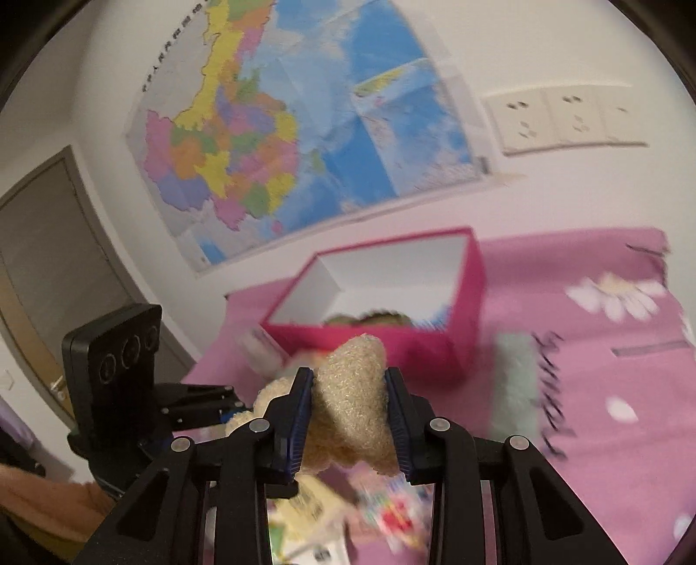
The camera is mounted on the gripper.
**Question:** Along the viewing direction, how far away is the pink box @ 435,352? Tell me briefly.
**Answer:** From where the picture was taken, the pink box @ 435,352 is about 24.1 centimetres away.

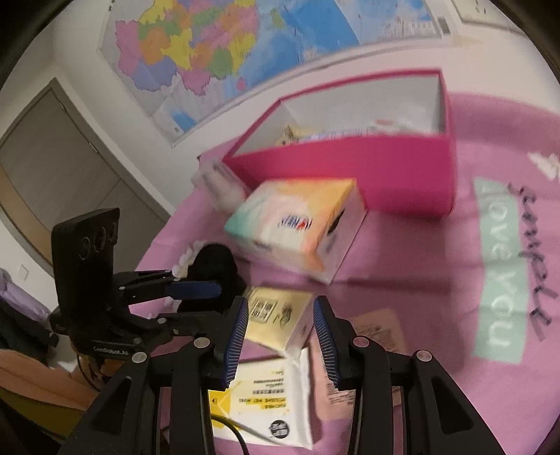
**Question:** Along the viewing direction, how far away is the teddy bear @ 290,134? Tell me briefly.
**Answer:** From where the picture was taken, the teddy bear @ 290,134 is about 33.3 centimetres away.

